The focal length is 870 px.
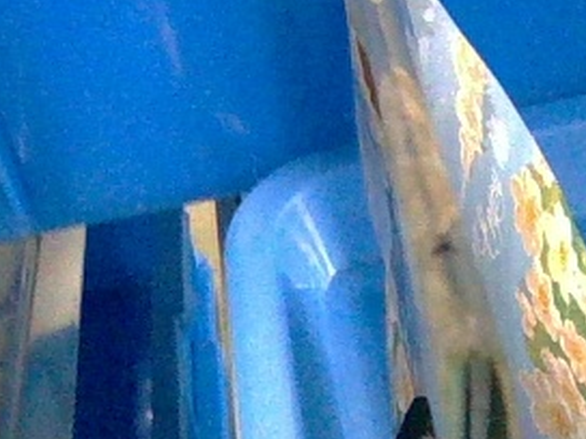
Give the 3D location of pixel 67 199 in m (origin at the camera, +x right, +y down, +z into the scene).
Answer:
(-0.067, -0.006, 0.266)

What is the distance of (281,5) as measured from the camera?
23.1 centimetres

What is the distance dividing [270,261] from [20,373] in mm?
80

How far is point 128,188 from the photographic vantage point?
0.267m

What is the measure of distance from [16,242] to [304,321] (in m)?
0.104

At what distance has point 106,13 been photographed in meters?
0.225

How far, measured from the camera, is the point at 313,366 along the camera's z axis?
22.2 centimetres

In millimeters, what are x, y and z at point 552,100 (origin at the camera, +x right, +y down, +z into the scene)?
(83, -38, 272)

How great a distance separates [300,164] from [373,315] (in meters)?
0.052

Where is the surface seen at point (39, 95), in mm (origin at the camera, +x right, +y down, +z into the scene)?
(-67, -33, 239)

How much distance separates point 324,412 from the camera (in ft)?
0.701

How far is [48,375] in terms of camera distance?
252mm

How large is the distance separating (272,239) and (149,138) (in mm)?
48

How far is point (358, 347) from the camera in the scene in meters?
0.233

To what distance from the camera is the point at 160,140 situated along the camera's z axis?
0.841ft

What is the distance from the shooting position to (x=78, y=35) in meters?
0.228
